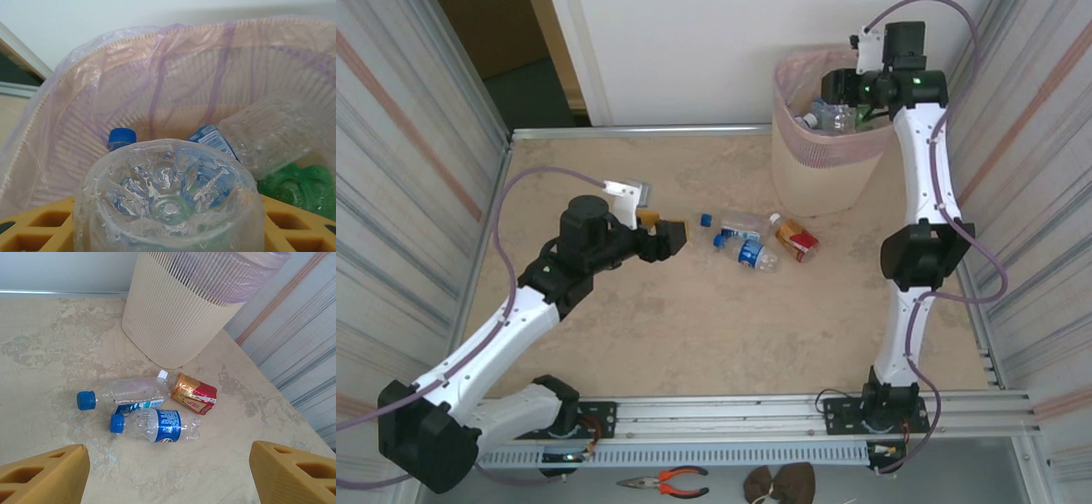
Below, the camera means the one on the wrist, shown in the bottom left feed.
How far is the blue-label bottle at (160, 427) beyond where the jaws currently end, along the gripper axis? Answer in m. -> 0.193 meters.
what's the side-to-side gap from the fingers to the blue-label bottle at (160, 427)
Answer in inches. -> 0.4 inches to the left.
